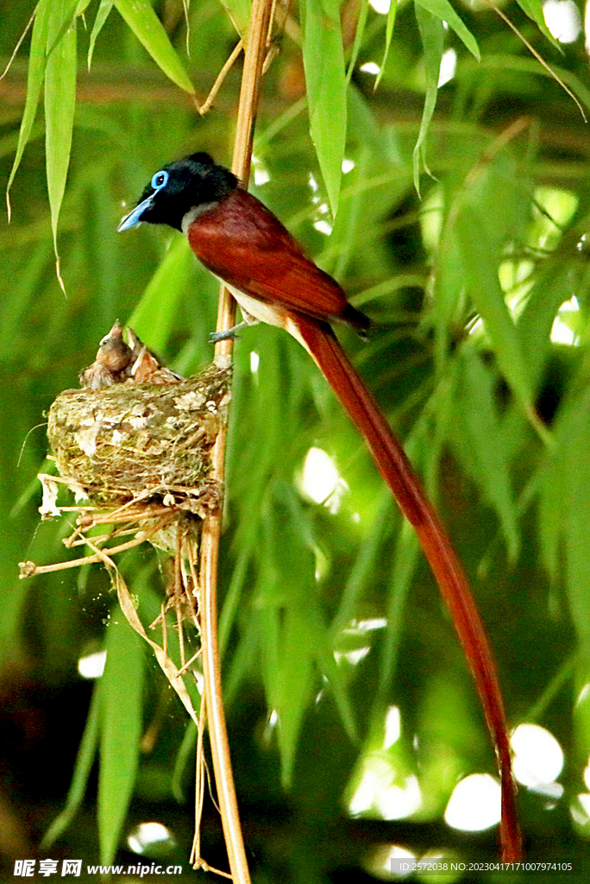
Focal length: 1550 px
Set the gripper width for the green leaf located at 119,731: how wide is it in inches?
about 0.8 inches
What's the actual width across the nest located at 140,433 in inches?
about 2.9 inches
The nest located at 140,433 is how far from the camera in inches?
about 26.6 inches
